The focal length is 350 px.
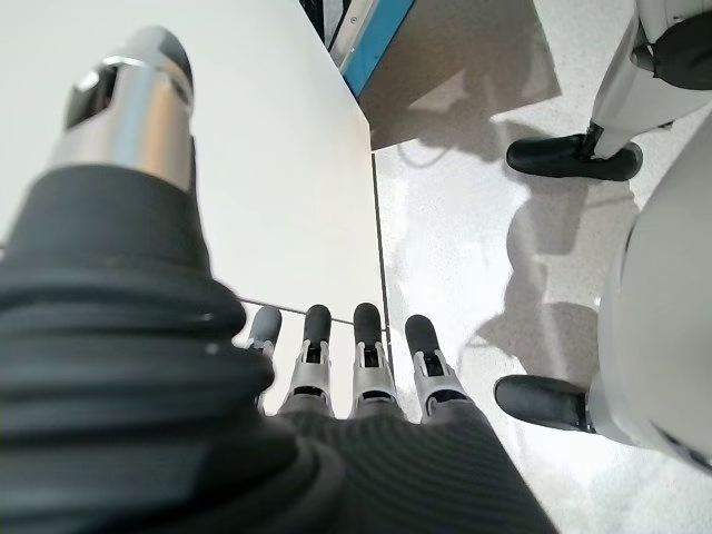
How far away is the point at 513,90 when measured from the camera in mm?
603

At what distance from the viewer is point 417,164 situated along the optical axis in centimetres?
61.7

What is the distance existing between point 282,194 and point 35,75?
0.180 metres

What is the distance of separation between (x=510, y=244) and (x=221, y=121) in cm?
45.1

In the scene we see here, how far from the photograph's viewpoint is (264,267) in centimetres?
26.5

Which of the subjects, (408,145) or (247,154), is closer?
(247,154)

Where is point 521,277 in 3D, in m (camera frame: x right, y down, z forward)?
(0.275, 0.041, 0.508)

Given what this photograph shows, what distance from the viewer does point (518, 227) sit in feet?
1.739

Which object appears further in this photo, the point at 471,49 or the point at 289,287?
the point at 471,49

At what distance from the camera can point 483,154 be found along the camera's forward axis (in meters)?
0.584

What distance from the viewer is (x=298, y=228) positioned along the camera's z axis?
1.062 ft

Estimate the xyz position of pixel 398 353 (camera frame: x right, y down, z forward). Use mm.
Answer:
(102, 157, 524)

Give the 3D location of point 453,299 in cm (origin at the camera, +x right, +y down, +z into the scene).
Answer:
(18.5, 7.7, 52.7)

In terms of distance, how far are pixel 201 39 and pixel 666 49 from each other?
13.17 inches

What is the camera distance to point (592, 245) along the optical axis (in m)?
0.490

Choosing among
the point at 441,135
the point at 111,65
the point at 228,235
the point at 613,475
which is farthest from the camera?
the point at 441,135

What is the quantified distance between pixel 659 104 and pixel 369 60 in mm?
328

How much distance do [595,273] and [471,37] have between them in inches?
18.99

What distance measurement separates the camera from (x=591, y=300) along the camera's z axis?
471 mm

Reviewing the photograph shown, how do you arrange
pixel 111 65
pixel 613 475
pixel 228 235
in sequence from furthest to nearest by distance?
pixel 613 475 → pixel 228 235 → pixel 111 65

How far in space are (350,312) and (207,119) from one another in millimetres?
249

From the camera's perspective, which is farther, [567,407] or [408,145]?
[408,145]

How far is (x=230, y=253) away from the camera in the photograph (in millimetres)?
236
